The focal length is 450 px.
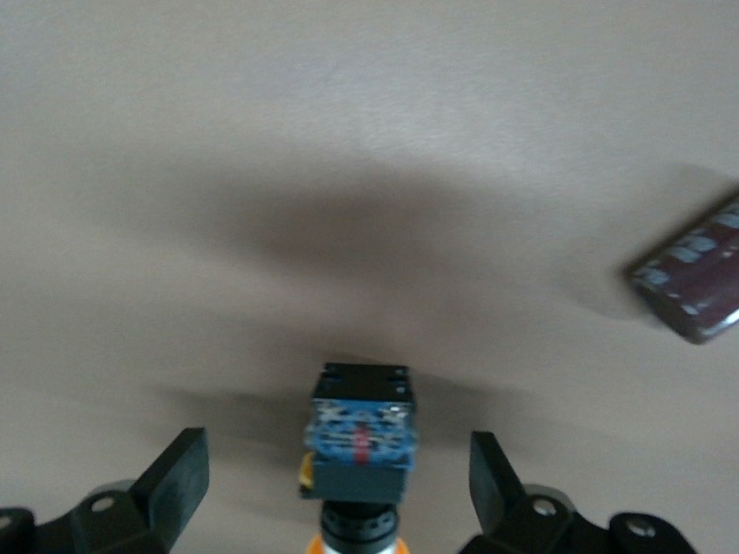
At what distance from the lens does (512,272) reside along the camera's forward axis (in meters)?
0.16

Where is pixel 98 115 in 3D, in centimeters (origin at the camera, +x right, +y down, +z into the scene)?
(-9.4, -5.6, 15.2)

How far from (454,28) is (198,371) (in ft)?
0.50

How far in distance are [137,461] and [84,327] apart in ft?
0.20

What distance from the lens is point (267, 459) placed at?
18.2cm

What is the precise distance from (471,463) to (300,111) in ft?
0.42

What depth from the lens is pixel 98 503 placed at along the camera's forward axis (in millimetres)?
104

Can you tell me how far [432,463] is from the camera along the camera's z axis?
0.18 metres

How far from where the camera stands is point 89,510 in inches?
4.01

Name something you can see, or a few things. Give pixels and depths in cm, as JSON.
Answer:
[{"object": "yellow button", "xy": [307, 471], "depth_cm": 15.7}]

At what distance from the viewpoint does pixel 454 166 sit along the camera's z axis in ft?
0.49

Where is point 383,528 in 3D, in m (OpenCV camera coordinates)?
(0.004, 0.089, 0.158)

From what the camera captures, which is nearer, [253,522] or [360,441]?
[360,441]

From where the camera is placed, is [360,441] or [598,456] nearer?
[360,441]

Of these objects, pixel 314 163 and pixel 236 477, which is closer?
pixel 314 163

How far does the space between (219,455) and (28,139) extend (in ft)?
0.45

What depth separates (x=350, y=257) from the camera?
6.30 inches

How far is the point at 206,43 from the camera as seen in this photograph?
0.476ft
